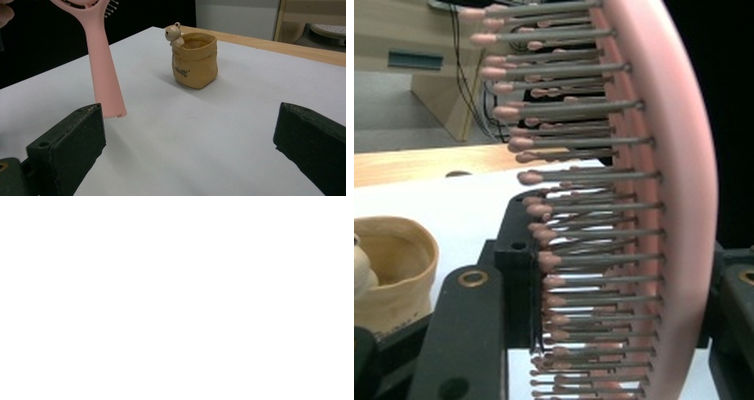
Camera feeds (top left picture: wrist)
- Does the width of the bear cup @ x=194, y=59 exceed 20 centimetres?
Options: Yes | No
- No
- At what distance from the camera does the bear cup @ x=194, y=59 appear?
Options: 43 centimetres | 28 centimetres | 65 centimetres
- 28 centimetres
